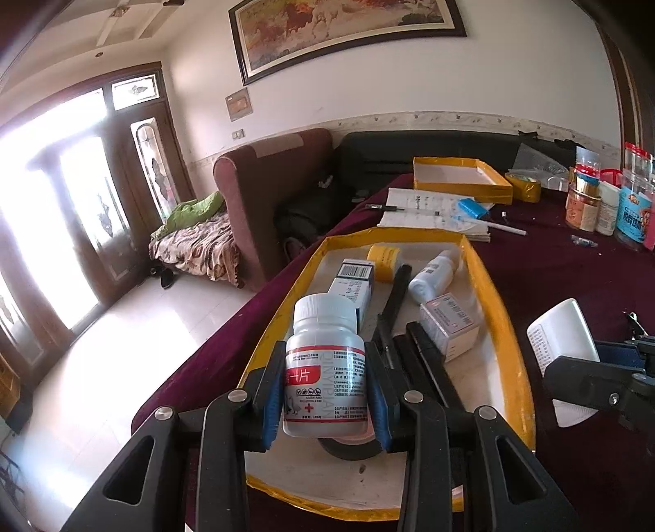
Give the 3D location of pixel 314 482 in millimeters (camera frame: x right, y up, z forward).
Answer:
(-6, -130, 125)

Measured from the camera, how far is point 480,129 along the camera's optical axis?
3.835 ft

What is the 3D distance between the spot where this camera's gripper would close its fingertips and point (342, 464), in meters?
0.09

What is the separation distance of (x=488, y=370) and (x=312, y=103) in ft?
6.89

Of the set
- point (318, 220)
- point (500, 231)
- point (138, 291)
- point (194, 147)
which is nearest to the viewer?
point (500, 231)

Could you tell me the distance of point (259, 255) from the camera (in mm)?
1384

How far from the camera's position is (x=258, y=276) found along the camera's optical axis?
148.6cm

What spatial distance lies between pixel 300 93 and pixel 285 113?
23.3cm

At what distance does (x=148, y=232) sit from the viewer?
2369 mm

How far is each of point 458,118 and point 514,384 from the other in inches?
68.82

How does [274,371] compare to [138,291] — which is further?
[138,291]

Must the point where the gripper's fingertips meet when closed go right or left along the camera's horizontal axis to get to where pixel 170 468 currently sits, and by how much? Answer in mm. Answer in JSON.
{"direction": "left", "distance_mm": 41}

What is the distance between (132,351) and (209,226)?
3.825 feet

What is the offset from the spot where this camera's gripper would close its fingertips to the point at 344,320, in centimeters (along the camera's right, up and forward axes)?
(0.9, 1.9, -2.5)

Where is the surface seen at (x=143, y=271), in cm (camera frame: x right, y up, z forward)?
(-206.0, 11.8, 233.6)

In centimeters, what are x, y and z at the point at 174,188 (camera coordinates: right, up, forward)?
(-185.3, 115.7, 256.1)

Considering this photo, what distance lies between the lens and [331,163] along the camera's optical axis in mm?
1670

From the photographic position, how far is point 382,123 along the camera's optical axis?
4.883 feet

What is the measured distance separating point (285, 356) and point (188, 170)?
11.241 feet

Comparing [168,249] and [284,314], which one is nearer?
[284,314]

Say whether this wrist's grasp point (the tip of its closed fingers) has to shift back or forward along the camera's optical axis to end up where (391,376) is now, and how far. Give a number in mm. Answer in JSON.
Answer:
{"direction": "back", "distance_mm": 43}

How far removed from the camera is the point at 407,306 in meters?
0.24

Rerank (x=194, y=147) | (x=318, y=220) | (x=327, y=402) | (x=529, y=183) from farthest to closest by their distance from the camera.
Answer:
(x=194, y=147), (x=318, y=220), (x=529, y=183), (x=327, y=402)

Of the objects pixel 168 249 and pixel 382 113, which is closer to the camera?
pixel 382 113

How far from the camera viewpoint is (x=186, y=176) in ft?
8.75

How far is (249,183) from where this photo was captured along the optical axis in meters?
1.18

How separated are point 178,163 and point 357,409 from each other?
3413 mm
